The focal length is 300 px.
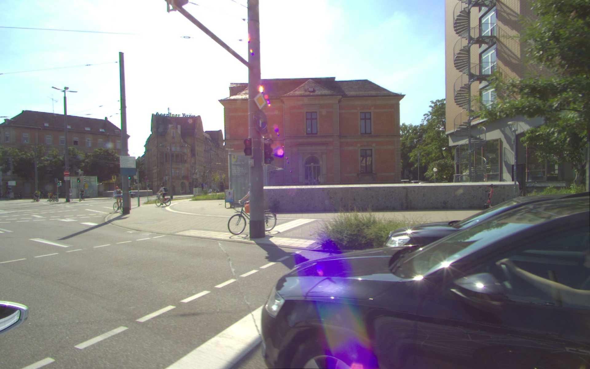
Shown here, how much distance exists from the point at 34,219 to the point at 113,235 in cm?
943

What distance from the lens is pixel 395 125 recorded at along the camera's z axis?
34.0m

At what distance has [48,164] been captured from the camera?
63.9 m

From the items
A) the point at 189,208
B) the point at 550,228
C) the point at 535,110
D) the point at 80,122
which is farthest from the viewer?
the point at 80,122

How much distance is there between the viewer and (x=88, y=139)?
252 ft

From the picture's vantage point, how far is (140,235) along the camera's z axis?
11.4 metres

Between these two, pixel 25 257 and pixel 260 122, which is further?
pixel 260 122

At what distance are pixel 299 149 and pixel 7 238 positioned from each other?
25.9 meters

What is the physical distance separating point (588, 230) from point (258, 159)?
894cm

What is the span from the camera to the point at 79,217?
1793 cm

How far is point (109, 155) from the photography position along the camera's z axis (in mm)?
70624

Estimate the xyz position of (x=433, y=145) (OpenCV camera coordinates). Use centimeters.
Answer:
(2738, -845, 5985)

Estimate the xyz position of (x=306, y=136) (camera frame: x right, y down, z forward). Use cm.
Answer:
(128, -576, 3353)

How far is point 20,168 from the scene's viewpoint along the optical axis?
61.7 meters

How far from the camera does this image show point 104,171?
75581 millimetres

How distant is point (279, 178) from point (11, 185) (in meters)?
69.6

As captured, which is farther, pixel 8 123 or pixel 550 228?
pixel 8 123

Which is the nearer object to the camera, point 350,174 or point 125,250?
point 125,250

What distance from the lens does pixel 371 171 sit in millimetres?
34313

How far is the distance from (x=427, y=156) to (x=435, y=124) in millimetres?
7521

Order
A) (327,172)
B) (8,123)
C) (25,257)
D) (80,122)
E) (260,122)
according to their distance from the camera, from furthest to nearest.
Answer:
(80,122) > (8,123) > (327,172) > (260,122) > (25,257)

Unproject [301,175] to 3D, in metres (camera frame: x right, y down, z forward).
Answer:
(0.67, -1.56, 33.53)

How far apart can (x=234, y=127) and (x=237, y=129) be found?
513mm
